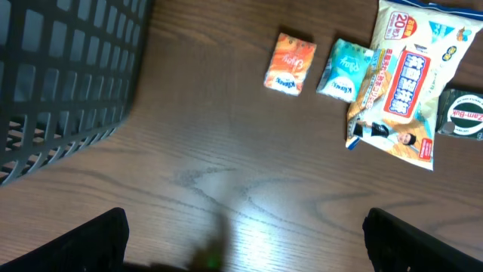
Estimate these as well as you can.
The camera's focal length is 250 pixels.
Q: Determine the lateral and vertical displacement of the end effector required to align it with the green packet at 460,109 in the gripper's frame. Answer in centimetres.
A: 30.1 cm right, then 4.2 cm down
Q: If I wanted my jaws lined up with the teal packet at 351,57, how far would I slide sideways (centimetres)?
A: 14.4 cm right
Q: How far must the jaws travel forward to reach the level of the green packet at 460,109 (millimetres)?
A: Approximately 249 mm
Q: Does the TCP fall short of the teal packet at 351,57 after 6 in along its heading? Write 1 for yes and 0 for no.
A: 1
